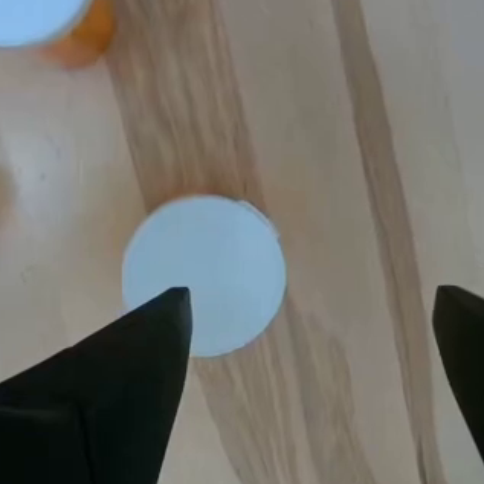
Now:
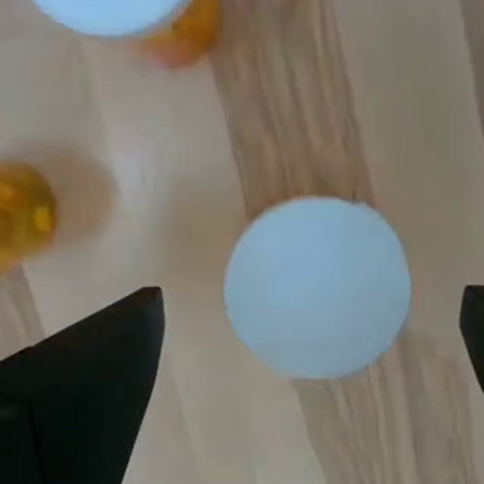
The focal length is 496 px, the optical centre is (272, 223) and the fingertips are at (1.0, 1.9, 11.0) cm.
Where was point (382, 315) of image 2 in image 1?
[261, 300]
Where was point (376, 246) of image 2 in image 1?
[257, 241]
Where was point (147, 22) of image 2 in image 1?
[46, 32]
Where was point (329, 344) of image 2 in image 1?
[217, 324]
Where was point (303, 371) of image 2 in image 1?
[199, 351]
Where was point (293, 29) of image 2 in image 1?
[186, 37]
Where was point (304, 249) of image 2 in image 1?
[193, 243]
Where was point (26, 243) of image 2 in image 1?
out of view
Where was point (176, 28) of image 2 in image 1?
[74, 34]
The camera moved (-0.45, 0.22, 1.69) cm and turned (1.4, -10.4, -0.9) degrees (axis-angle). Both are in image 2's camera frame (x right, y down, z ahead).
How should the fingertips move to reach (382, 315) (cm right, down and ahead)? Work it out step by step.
In image 1: (261, 300)
Lens distortion: small
With the camera's turn undone = (261, 300) rotated by (-1.4, 10.4, 0.9) degrees = (351, 314)
Parallax in x = 351 - 382 = -31 px
Pixels from centre = 351 - 272 = 79 px
Depth = (focal length * move right - pixels from centre * move ahead) / parallax = (496 * (-0.45) - 79 * 1.69) / (-31) = (-223.2 - 133.51) / (-31) = -356.71 / (-31) = 11.5 cm
Right of the camera = (x - centre x) * depth / focal length = (382 - 272) * 11.5 / 496 = 2.6 cm
Down from the camera = (y - centre y) * depth / focal length = (315 - 223) * 11.5 / 496 = 2.1 cm
From the fingertips = (right, down, depth) - fingertips = (2.6, 2.1, 11.5) - (1.0, 1.9, 11.0) = (1.6, 0.2, 0.5) cm
Between the fingers? yes
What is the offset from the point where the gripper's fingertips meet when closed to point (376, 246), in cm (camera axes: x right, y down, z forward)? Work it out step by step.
In image 1: (257, 241)
Lens distortion: small
With the camera's turn undone = (257, 241) rotated by (-1.4, 10.4, 0.9) degrees = (347, 254)
Parallax in x = 347 - 376 = -29 px
Pixels from centre = 347 - 272 = 75 px
Depth = (focal length * move right - pixels from centre * move ahead) / parallax = (496 * (-0.45) - 75 * 1.69) / (-29) = (-223.2 - 126.75) / (-29) = -349.95 / (-29) = 12.1 cm
Right of the camera = (x - centre x) * depth / focal length = (376 - 272) * 12.1 / 496 = 2.5 cm
Down from the camera = (y - centre y) * depth / focal length = (246 - 223) * 12.1 / 496 = 0.6 cm
From the fingertips = (right, down, depth) - fingertips = (2.5, 0.6, 12.1) - (1.0, 1.9, 11.0) = (1.5, -1.3, 1.1) cm
Between the fingers? no
